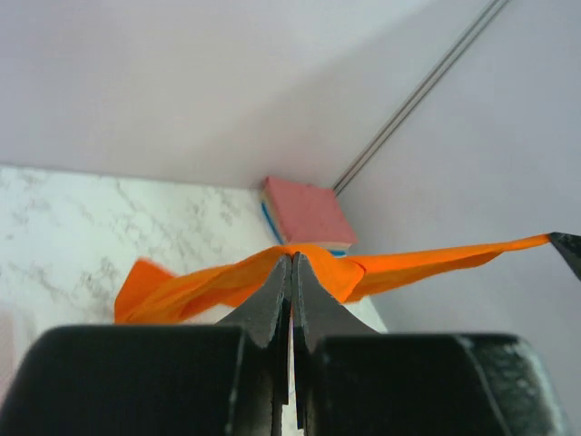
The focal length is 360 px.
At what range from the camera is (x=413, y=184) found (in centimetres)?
101.4

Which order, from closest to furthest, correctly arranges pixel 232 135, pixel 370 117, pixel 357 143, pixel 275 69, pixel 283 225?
pixel 275 69, pixel 232 135, pixel 283 225, pixel 370 117, pixel 357 143

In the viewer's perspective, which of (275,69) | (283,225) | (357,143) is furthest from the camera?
(357,143)

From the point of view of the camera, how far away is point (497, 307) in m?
0.838

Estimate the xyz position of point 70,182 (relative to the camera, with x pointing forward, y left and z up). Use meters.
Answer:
(0.735, 0.470, 0.078)

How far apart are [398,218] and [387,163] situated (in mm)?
171

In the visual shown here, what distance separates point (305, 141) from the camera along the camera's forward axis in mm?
974

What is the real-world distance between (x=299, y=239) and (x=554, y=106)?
25.37 inches

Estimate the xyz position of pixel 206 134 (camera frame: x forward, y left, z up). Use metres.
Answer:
(0.821, 0.206, 0.195)

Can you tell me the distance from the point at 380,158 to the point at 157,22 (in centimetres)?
72.5

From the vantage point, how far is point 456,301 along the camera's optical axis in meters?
0.912

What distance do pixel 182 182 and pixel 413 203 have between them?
2.091 feet

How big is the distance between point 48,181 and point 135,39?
0.340 metres

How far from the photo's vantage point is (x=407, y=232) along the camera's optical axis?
3.362 feet

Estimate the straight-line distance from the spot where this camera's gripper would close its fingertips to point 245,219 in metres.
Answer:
0.819

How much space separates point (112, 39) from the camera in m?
0.584

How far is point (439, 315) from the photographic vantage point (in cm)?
94.4

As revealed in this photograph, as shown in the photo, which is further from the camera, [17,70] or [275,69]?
[275,69]

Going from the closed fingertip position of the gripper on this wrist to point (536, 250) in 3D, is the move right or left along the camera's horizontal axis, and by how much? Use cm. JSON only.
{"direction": "right", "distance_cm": 53.8}

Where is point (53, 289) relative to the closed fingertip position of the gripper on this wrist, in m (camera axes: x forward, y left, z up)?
(0.437, 0.402, -0.098)

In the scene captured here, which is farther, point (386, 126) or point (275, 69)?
point (386, 126)

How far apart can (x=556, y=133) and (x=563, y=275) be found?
30.5 cm

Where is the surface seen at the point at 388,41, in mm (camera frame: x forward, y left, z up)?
(815, -213, 411)

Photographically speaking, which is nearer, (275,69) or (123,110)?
(123,110)

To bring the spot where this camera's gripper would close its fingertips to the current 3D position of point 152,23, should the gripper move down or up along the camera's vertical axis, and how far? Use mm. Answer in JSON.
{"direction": "up", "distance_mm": 347}

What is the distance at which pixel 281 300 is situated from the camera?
97 mm

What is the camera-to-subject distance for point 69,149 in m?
0.710
